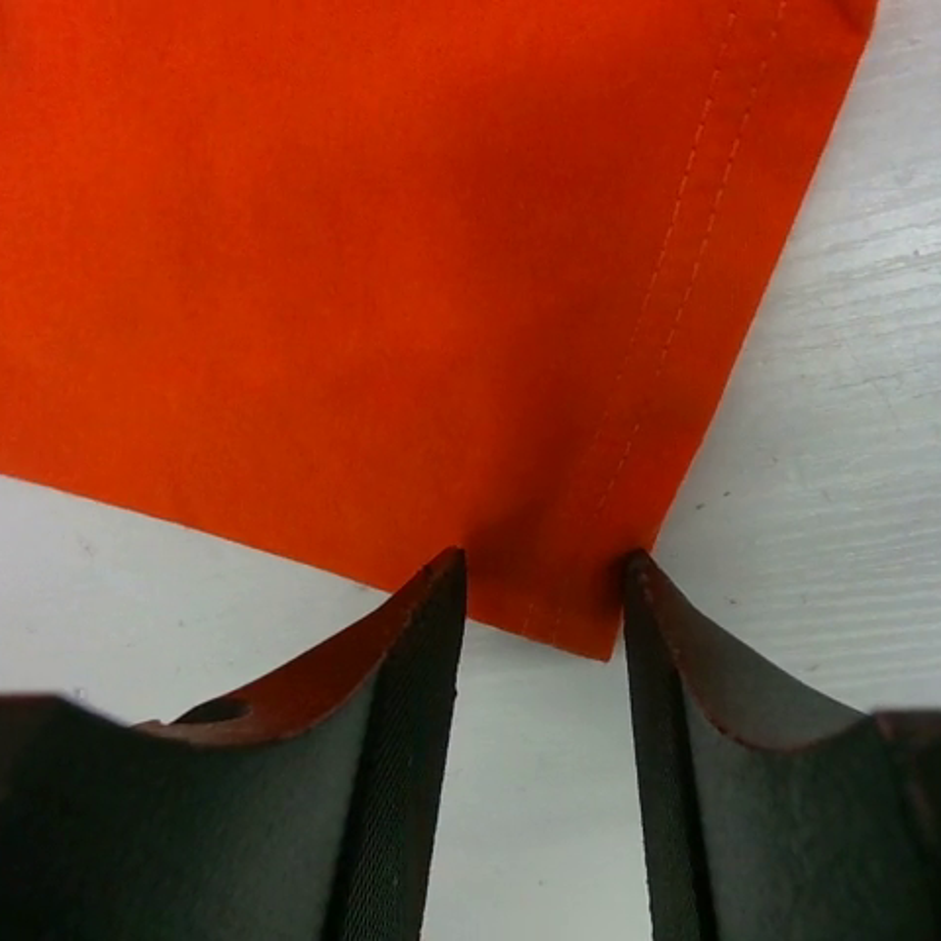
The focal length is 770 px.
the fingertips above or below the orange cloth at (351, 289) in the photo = Below
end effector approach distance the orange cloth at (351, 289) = 1.2 in
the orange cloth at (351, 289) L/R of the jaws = Left
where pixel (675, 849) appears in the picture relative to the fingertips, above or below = Below
